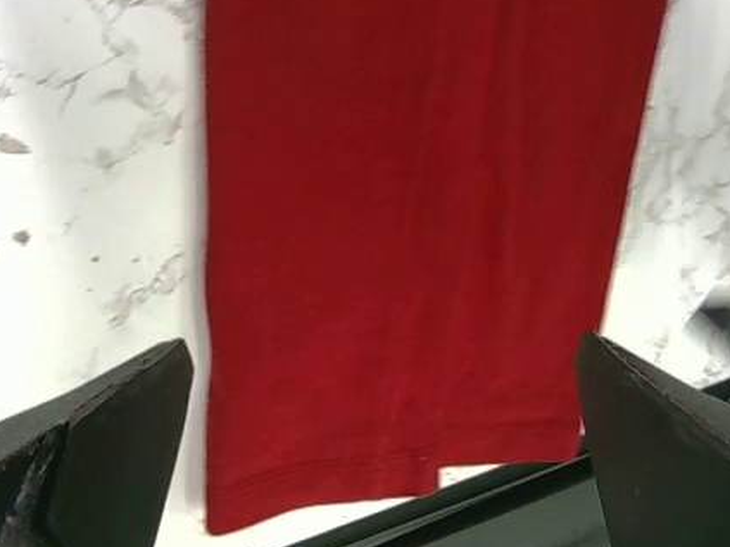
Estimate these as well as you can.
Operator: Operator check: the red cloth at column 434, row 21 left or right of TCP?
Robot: Right
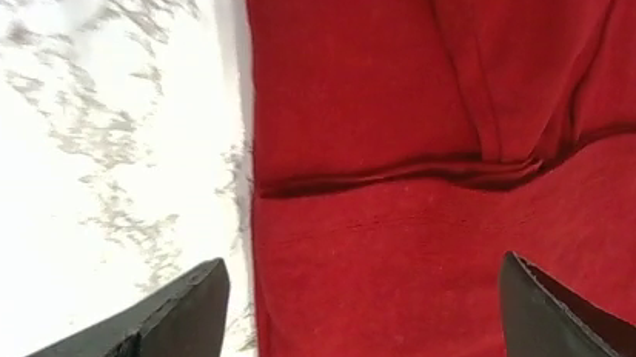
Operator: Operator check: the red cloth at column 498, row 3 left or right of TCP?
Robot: Right
